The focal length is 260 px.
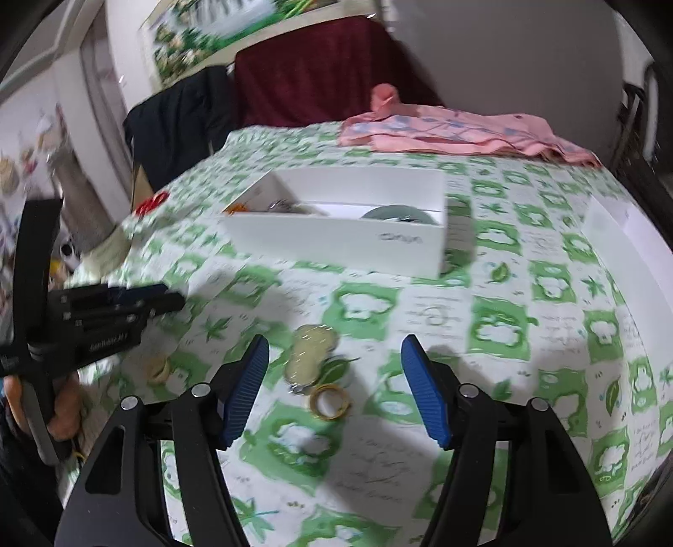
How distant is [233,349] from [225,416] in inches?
4.02

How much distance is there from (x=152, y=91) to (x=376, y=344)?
161.1 cm

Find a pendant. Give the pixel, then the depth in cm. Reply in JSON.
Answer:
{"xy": [309, 351], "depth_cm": 15.1}

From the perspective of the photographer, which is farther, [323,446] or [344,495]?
[323,446]

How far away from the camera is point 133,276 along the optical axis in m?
0.247

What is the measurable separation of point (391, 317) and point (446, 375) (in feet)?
0.266

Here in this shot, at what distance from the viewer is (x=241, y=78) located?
1.809ft

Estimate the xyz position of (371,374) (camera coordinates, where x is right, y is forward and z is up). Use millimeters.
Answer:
(21, 134, -54)

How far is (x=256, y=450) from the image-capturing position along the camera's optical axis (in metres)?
0.109

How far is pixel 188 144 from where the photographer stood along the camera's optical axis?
2.475ft

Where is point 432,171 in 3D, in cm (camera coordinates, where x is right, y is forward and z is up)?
(8.8, 20.6, 9.3)

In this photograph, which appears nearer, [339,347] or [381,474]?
[381,474]

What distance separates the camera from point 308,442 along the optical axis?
0.365ft

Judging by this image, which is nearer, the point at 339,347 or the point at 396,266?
the point at 339,347

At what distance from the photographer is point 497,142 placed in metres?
0.307

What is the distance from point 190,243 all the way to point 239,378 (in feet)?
0.806

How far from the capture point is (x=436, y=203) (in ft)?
0.730

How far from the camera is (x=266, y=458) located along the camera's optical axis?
0.347 feet
